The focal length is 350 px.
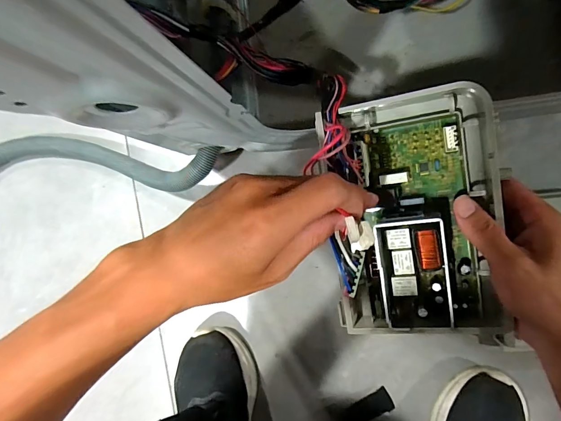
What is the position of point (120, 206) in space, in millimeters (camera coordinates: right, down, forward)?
(-226, -5, 527)

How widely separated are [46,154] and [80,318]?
40.9 cm

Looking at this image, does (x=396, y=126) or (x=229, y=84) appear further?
(x=229, y=84)

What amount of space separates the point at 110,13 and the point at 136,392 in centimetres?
52.0

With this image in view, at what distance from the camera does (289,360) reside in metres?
0.466

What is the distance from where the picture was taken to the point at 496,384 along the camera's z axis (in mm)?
377

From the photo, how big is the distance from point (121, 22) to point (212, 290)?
0.436 ft

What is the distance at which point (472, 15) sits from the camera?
16.15 inches

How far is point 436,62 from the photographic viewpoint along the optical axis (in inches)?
16.58

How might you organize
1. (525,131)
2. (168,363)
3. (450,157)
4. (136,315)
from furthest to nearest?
(168,363)
(525,131)
(450,157)
(136,315)

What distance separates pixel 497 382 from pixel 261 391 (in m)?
0.295

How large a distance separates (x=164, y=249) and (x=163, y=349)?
0.356 metres

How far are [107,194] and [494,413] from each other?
57.1 centimetres

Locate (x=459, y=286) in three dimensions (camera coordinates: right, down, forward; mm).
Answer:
(139, 59, 256)

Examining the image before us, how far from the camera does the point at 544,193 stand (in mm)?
390

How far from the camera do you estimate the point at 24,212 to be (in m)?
0.557

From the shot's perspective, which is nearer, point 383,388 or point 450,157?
point 450,157

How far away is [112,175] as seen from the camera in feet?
1.721

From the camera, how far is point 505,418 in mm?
367

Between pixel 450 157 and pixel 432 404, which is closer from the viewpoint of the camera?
pixel 450 157

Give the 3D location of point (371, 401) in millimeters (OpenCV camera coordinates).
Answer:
(119, 248, 441)

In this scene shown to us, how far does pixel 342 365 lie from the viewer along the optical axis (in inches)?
17.68

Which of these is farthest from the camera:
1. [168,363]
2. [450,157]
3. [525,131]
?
[168,363]
